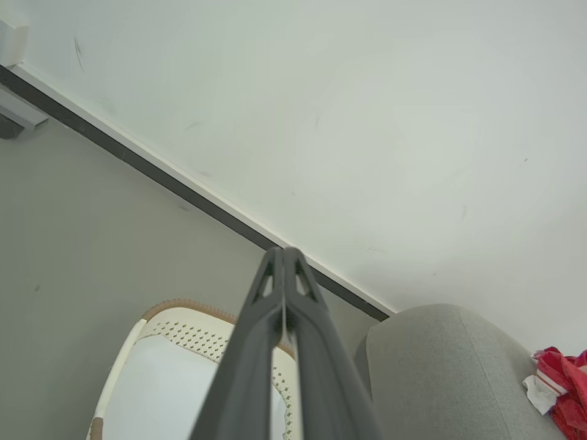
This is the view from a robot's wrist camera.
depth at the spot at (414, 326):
0.647 m
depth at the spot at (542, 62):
0.569 m
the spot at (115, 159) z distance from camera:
0.706 m
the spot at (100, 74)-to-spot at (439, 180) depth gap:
0.110 m
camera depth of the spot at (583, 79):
0.581 m
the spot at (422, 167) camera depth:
0.700 m
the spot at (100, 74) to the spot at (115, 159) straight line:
0.191 m
